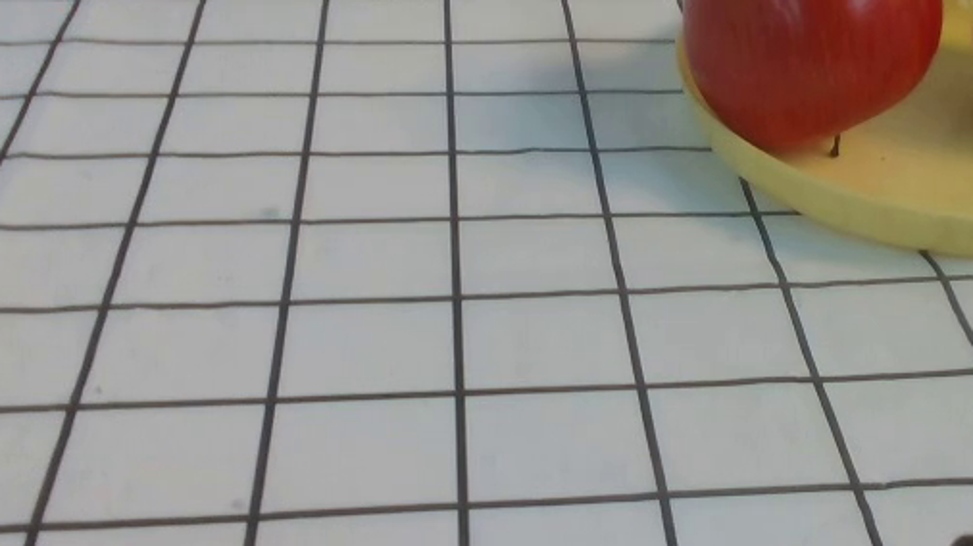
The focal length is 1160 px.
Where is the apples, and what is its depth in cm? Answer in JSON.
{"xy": [814, 6], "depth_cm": 33.8}
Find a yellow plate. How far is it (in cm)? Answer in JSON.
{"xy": [948, 189], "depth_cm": 37.7}
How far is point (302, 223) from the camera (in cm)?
35.5
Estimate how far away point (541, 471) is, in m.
0.283
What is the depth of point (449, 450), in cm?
28.7
